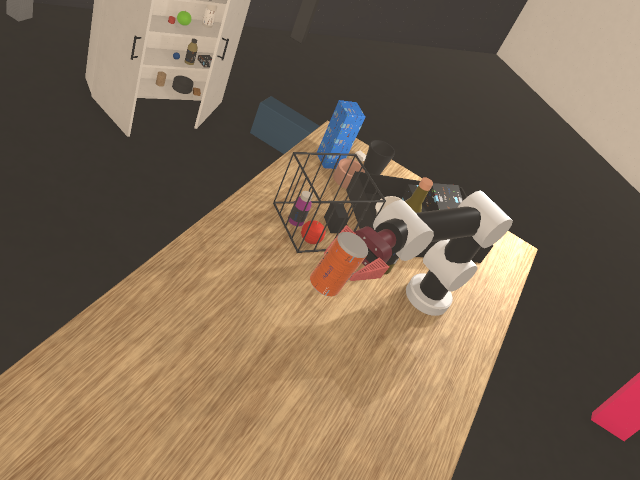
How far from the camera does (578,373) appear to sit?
314.6 centimetres

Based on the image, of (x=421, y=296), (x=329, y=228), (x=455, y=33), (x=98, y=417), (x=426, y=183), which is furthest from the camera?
(x=455, y=33)

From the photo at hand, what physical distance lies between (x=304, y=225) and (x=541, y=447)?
1.717 m

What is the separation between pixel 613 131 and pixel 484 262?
12.211 feet

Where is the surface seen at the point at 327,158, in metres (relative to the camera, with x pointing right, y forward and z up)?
(0.023, 1.946, 0.250)

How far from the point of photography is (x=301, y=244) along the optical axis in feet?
5.349

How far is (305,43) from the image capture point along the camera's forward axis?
4.718 meters

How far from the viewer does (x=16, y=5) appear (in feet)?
11.743

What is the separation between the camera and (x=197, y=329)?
137.2cm

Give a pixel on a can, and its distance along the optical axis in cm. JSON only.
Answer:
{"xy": [338, 264], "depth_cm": 118.3}

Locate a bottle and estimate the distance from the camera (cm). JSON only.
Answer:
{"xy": [300, 209], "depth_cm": 168.8}

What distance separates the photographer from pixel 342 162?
76.66 inches

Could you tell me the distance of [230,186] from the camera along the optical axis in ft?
10.649

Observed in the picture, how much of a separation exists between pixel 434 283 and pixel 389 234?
1.094 feet

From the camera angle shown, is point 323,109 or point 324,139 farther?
point 323,109

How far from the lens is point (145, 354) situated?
1.284m

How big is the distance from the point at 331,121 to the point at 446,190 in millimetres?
404

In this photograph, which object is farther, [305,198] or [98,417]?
[305,198]

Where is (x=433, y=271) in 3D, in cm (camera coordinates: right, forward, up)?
(28.7, 160.4, -8.0)
